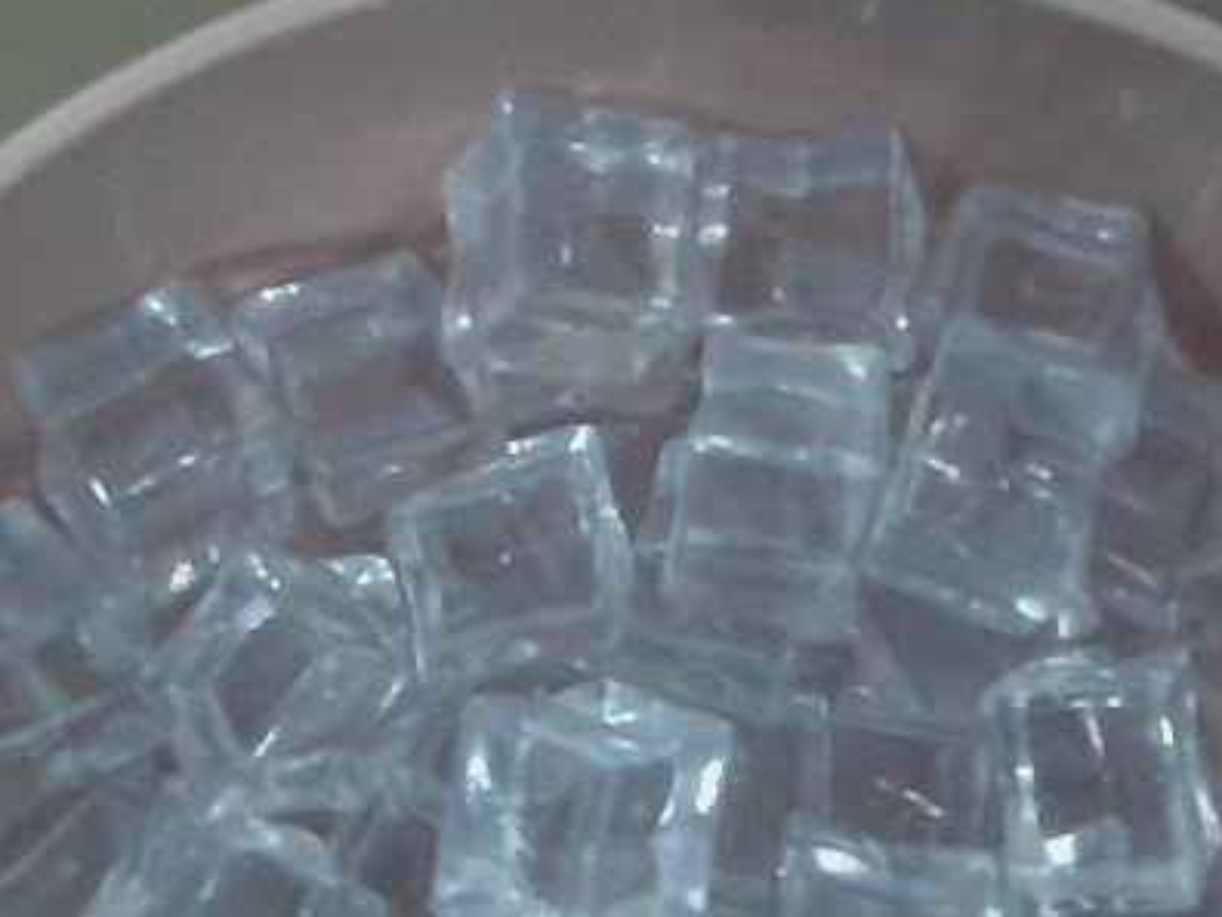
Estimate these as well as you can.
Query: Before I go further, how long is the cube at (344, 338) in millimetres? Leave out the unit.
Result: 25
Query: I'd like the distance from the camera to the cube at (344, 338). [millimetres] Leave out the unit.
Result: 154
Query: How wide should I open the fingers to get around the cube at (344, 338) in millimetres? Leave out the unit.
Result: 17
